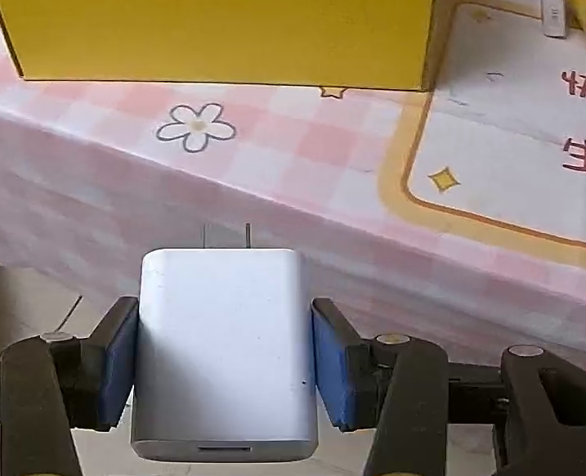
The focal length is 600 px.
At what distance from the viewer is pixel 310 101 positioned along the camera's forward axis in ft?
1.06

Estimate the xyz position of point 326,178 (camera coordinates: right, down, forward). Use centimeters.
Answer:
(1.6, -2.8, 28.9)

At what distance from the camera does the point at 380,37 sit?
0.30m

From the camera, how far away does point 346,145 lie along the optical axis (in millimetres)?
301

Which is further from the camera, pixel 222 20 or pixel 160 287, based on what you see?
pixel 222 20

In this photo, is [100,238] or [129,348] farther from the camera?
[100,238]

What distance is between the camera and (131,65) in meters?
0.33

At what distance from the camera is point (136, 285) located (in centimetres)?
40.5

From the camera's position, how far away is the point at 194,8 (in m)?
0.30

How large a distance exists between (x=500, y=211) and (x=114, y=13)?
0.22m

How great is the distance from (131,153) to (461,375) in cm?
24.3

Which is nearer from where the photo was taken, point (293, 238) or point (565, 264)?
point (565, 264)

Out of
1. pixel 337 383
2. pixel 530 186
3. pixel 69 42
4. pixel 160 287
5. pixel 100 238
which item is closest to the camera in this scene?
pixel 337 383

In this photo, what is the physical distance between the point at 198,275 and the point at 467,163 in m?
0.20

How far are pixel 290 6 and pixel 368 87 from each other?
6.5 cm

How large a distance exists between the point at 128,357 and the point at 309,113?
0.22 meters

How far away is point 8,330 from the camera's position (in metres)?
1.07

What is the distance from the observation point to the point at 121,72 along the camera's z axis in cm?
33.1

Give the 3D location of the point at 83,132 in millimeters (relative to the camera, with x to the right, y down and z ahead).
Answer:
(-112, -56, 310)

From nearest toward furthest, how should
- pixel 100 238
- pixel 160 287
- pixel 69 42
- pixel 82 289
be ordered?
pixel 160 287, pixel 69 42, pixel 100 238, pixel 82 289

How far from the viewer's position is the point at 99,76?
0.33 m

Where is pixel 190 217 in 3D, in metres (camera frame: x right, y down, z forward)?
(-0.054, -0.011, 0.315)

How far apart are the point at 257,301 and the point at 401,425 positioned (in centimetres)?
6.3
